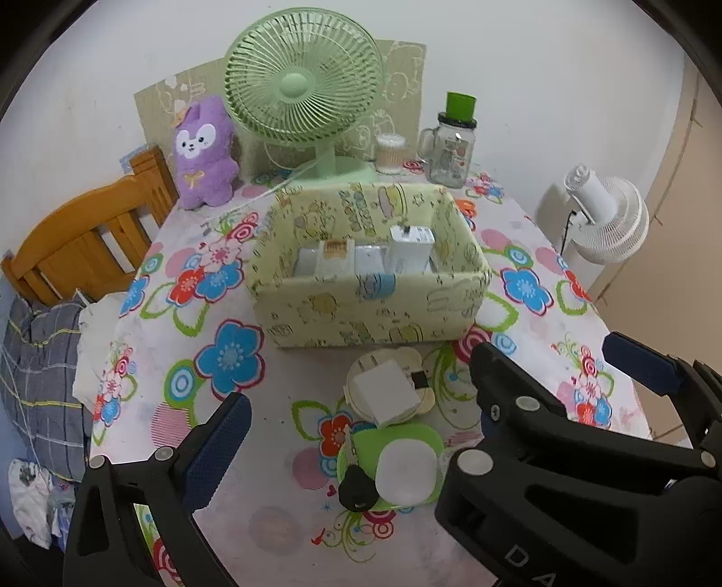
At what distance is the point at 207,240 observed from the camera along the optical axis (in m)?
0.390

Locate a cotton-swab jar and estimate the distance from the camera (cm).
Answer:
[390,153], 47.0 cm

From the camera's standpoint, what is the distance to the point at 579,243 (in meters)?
0.587

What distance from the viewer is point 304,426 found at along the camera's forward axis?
231mm

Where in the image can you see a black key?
(356, 490)

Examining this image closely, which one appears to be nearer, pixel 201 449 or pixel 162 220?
pixel 201 449

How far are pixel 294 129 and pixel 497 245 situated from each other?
1.107 feet

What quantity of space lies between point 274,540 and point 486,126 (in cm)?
80.6

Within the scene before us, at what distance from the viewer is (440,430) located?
0.229 metres

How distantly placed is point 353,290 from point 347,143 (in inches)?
18.55

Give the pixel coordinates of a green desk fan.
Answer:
[302, 76]

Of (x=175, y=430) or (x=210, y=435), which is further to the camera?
(x=175, y=430)

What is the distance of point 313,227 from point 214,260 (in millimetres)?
165

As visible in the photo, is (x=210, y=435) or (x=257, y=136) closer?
(x=210, y=435)

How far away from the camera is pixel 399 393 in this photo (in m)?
0.216

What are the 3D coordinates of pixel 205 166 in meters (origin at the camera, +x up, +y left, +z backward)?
(0.270, 0.288, -0.389)

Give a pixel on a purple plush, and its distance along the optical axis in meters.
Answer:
[203, 158], 0.377 meters

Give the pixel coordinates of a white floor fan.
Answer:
(604, 216)

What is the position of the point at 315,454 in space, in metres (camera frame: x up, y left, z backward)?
(-0.120, 0.043, -0.216)

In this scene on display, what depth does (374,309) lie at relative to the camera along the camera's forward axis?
22.0cm

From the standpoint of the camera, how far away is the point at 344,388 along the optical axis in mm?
246

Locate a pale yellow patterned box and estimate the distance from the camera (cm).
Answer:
(374, 311), 22.3 cm

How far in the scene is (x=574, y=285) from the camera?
13.28 inches
